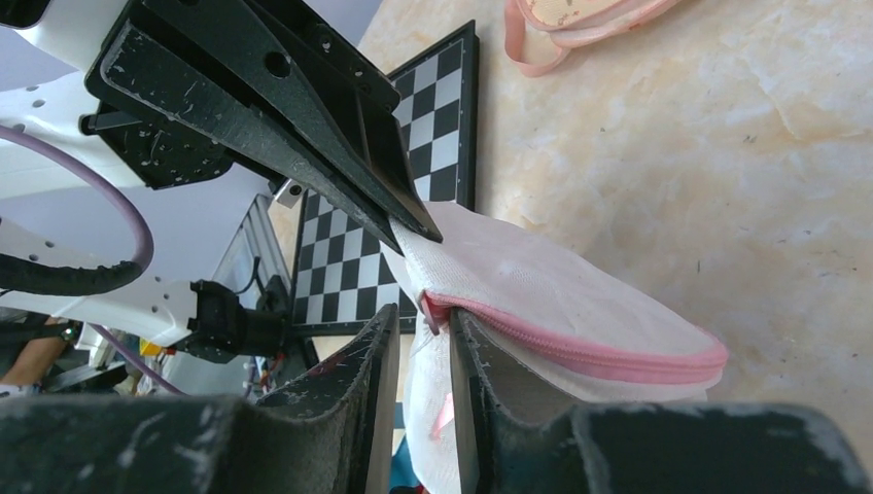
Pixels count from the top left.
camera to the bag at x=577, y=21 distance pls
13.0 inches
Work out how far left or right the pink zipper at x=598, y=360 is from the claw.
2.2 inches to the right
Sideways distance, fingertips to the bag at x=577, y=21?
4.3 inches to the right
